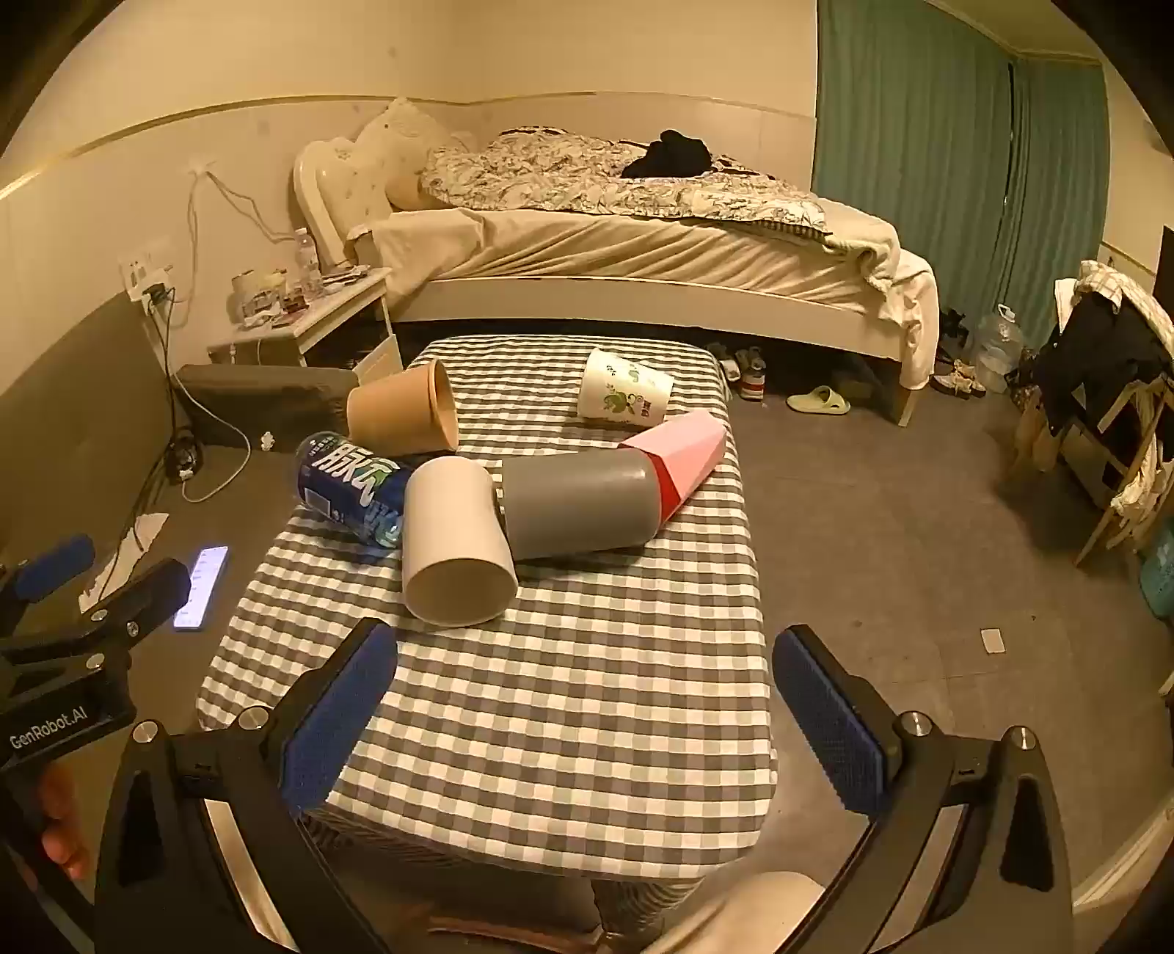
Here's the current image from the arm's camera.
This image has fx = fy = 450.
Query: width of the grey cylinder-shaped cup at (585, 501)?
A) 4.5 cm B) 3.1 cm C) 6.5 cm
Result: C
Query: distance camera the brown paper cup at (397, 415)
A) 55.3 cm B) 85.3 cm C) 131.6 cm D) 35.9 cm
Result: D
Query: The grey cylinder-shaped cup at (585, 501) — how long is it?
A) 6.6 cm B) 4.3 cm C) 10.1 cm
Result: C
